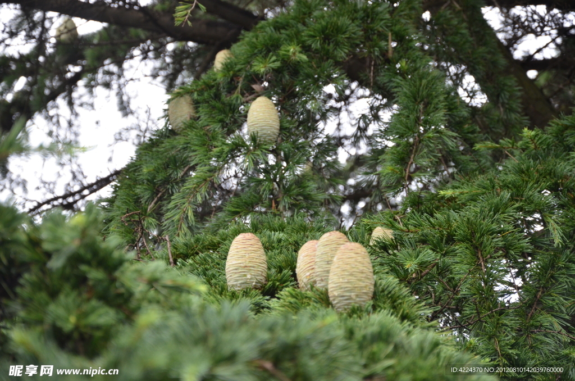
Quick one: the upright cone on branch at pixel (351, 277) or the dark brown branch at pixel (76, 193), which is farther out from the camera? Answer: the dark brown branch
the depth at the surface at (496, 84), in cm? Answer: about 193.1 cm
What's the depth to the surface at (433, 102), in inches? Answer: about 58.2 in
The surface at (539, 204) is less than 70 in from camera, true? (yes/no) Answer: yes
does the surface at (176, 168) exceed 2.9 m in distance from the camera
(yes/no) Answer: no
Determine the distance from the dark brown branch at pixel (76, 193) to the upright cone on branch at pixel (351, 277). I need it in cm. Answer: about 115.6 cm
